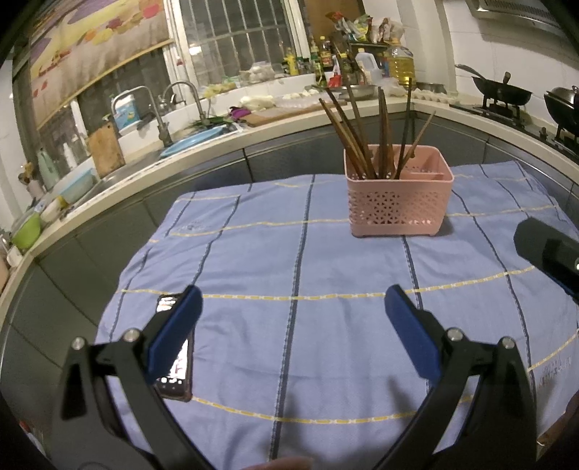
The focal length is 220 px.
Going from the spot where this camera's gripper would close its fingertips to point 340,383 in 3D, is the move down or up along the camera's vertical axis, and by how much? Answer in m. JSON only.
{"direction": "down", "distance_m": 0.123}

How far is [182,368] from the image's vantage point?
212mm

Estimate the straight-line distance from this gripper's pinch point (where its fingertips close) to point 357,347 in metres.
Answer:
0.145

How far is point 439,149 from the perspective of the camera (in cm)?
73.8

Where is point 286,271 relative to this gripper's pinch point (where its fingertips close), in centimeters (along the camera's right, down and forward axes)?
(-0.9, 2.6, 18.3)

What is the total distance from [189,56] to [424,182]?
4.347 feet

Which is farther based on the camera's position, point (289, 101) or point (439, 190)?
point (289, 101)

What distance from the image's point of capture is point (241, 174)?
67.9 cm

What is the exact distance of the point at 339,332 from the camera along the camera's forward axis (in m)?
0.232

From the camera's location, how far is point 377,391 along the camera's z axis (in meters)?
0.169

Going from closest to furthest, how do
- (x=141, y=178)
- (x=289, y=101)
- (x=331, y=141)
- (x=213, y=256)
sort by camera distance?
(x=213, y=256)
(x=141, y=178)
(x=331, y=141)
(x=289, y=101)

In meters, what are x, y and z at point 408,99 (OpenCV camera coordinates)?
(0.163, -0.182, 0.244)

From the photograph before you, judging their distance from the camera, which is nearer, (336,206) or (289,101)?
(336,206)

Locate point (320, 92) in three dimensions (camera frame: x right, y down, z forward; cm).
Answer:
(11.8, -58.1, 82.0)

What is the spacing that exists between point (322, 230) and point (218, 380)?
273mm

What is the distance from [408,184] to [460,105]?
2.638 feet

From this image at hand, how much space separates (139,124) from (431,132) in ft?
4.513

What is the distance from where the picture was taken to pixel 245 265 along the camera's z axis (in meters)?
0.333

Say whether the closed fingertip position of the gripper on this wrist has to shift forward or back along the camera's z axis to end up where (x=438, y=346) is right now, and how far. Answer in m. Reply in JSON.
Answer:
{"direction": "back", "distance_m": 0.072}

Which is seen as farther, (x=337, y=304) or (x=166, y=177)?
(x=166, y=177)

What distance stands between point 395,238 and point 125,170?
107.8 centimetres

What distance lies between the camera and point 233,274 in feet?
1.061

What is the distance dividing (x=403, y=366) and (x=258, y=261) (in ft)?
0.813

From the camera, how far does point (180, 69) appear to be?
0.831 meters

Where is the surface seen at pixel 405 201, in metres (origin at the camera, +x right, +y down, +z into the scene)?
(0.157, -0.038, 0.282)

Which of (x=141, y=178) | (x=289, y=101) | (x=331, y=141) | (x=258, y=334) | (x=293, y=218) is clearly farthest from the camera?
(x=289, y=101)

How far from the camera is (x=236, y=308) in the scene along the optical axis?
0.279 meters
